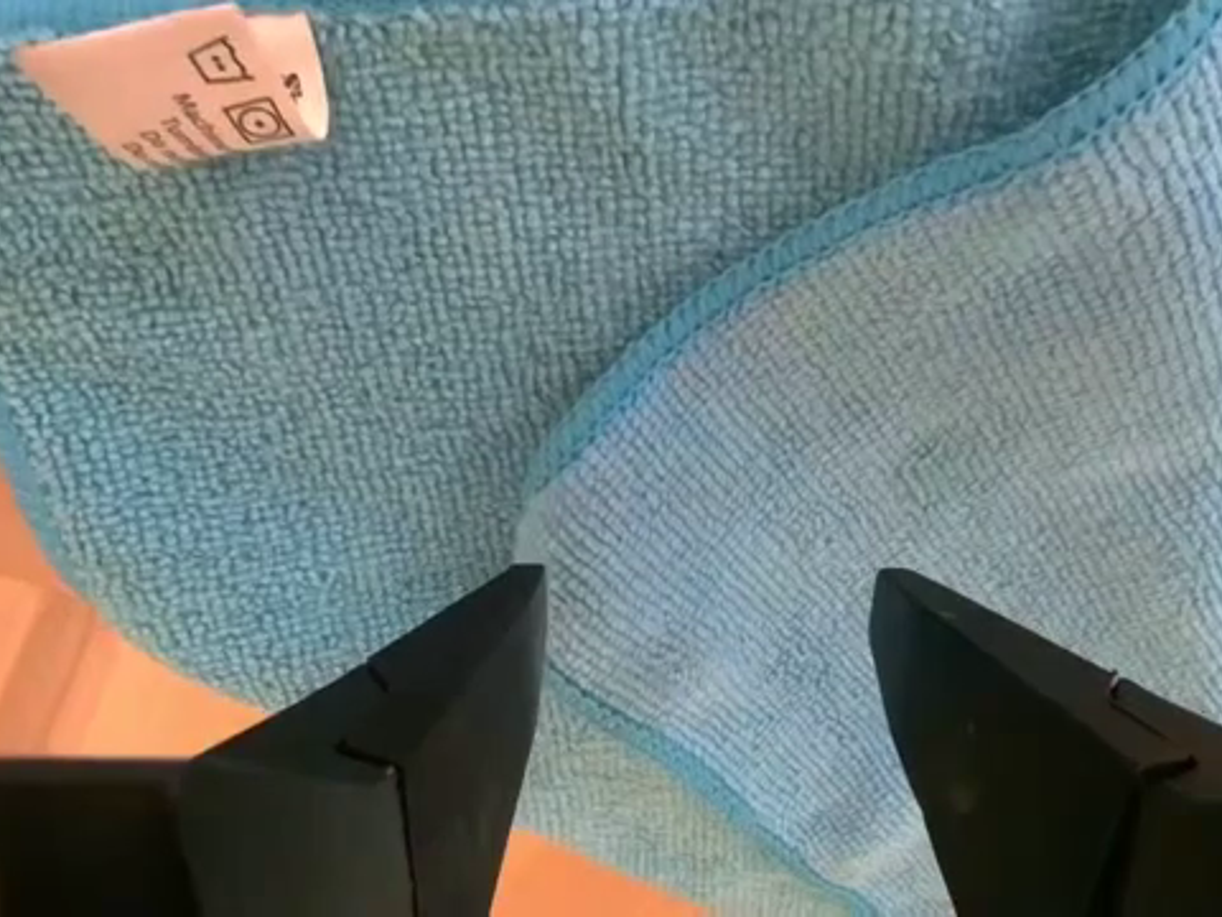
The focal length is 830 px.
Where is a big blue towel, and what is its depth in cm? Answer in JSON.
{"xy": [729, 301], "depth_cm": 10.5}
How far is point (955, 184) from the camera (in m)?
0.098
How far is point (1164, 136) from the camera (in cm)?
9.3
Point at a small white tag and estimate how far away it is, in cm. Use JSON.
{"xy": [187, 87], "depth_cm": 8.0}
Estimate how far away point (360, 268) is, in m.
0.099
